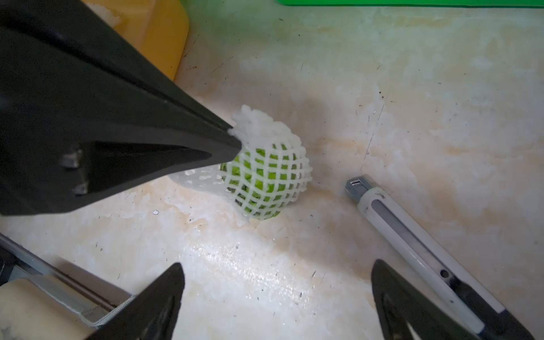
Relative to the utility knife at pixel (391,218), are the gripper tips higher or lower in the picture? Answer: Lower
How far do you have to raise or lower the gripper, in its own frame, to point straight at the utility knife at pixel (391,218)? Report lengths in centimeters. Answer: 2.5 cm down
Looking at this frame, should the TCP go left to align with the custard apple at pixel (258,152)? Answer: Yep
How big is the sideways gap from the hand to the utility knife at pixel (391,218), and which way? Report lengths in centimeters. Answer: 10.3 cm to the right
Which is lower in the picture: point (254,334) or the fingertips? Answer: Point (254,334)
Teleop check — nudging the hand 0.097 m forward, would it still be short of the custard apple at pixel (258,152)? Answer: Nope
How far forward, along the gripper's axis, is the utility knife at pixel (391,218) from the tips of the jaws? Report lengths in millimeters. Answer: 70 mm
